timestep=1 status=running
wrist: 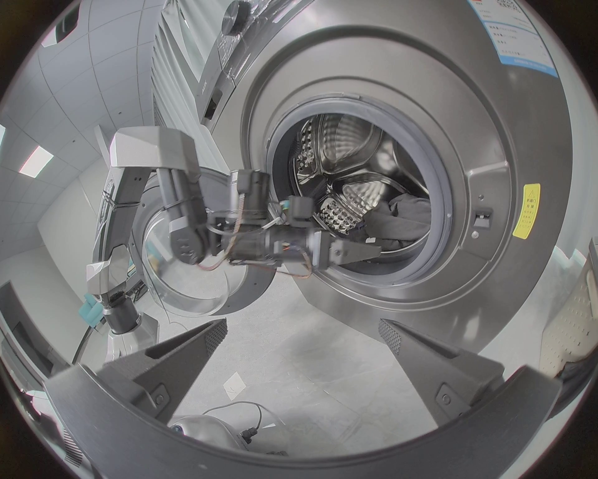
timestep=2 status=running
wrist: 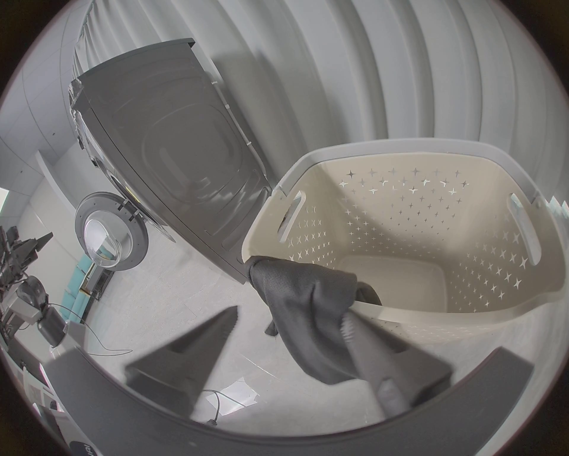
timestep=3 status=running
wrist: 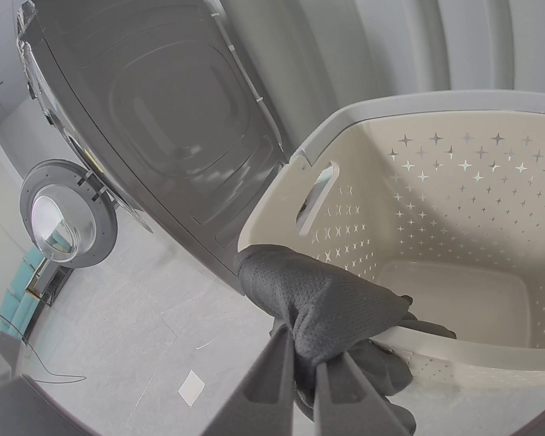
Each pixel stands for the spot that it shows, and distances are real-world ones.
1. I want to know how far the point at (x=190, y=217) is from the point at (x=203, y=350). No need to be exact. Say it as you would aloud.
thirty-seven centimetres
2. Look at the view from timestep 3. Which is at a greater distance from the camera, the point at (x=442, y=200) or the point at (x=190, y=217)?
the point at (x=190, y=217)
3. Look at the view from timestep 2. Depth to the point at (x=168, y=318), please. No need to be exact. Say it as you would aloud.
sixty centimetres
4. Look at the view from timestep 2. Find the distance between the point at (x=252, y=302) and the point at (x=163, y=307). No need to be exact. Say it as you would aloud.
sixty-four centimetres
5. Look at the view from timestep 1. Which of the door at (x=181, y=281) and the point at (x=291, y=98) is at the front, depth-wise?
the point at (x=291, y=98)
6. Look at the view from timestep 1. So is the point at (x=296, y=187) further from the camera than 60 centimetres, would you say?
no
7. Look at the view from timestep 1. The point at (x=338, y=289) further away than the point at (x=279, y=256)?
yes
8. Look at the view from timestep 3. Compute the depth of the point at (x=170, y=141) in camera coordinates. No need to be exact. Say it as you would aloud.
thirty-six centimetres
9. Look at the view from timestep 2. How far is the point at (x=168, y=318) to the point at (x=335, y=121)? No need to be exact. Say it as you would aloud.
one hundred twenty centimetres
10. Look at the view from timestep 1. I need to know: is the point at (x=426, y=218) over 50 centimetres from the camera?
no
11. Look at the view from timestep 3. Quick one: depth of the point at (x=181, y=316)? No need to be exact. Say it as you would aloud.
sixty-three centimetres
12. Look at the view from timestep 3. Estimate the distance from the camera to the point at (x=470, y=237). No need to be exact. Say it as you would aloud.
twenty-five centimetres
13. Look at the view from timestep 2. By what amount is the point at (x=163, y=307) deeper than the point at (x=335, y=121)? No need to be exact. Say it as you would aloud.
sixteen centimetres
